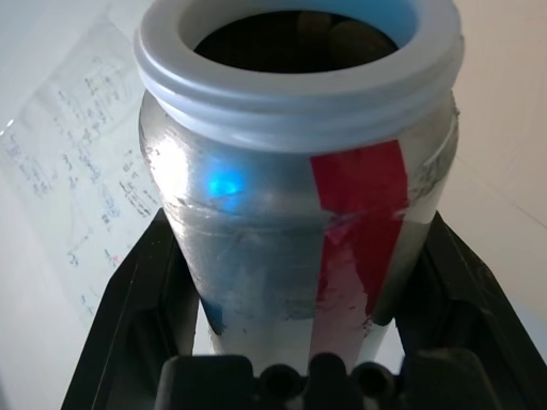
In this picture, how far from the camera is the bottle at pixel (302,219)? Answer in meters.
It's roughly 0.060 m from the lens.
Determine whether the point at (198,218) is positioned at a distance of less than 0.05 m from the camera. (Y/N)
N
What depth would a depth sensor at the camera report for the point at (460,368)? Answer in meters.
0.062 m, roughly.
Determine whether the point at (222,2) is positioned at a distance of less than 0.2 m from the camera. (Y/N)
Y
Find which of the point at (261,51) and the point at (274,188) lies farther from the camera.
Farther: the point at (261,51)
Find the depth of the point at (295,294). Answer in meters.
Estimated at 0.073 m.
